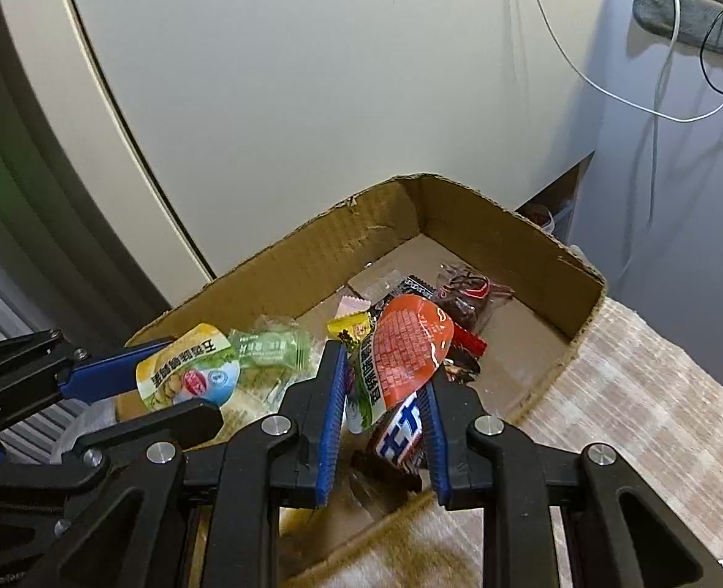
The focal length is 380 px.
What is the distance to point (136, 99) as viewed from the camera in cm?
17.6

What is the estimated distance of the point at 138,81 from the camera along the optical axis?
170 millimetres

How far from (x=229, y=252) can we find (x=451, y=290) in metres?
0.174

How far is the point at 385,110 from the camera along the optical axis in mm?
286

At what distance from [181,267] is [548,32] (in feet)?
1.492

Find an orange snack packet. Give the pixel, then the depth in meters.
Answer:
[405, 355], 0.103 meters

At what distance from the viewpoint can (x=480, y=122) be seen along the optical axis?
0.354 metres

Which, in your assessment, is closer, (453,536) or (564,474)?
(564,474)

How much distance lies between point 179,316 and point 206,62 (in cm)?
16.3

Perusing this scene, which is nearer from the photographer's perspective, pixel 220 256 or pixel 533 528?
pixel 533 528

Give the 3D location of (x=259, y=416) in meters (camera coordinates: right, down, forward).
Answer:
(-0.053, 0.064, 0.186)

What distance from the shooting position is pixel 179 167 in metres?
0.221

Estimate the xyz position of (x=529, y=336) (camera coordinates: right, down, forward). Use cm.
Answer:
(10.8, 2.9, 22.7)

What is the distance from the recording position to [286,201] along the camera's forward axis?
0.942ft

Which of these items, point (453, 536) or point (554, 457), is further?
point (453, 536)

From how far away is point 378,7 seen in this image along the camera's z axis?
0.221 m

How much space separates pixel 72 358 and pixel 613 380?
28.9 cm

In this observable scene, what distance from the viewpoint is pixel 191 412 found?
0.114m

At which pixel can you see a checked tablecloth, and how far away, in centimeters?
[651,423], 17.0 centimeters
